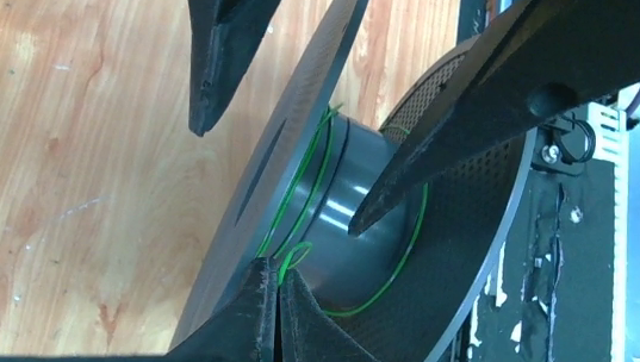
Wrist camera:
(1) which is nearer, pixel [10, 285] or pixel [513, 236]
Answer in a sentence.
Solution: From the camera's viewpoint, the closer of pixel [10, 285] and pixel [513, 236] is pixel [10, 285].
(2) Is pixel [252, 324] less than 20 centimetres out from the lens?
Solution: yes
(3) Measure the straight-line distance from pixel [37, 166] to pixel [402, 5]. Tell me briefly.
Solution: From pixel [37, 166] to pixel [402, 5] it is 28.9 centimetres.
(4) Estimate the camera's range to pixel [402, 5]. Tell me briefly.
Solution: Along the camera's viewing axis, pixel [402, 5] is 41.3 centimetres out.
(5) How far do you reckon pixel [252, 324] is from pixel [528, 77]? Tell me briefly.
Solution: As the crow flies, pixel [252, 324] to pixel [528, 77] is 6.9 centimetres.
(6) What's the depth of pixel [39, 64] in this frame? Tell me briefly.
Solution: Pixel [39, 64] is at a depth of 31.2 centimetres.
(7) Estimate how far from the lens pixel [37, 166] is. Answer in a sentence.
Solution: The distance between the camera and pixel [37, 166] comes out to 29.6 centimetres.
(8) distance from camera to pixel [528, 77]? Tell me briefly.
Solution: Looking through the camera, pixel [528, 77] is about 9.9 centimetres away.
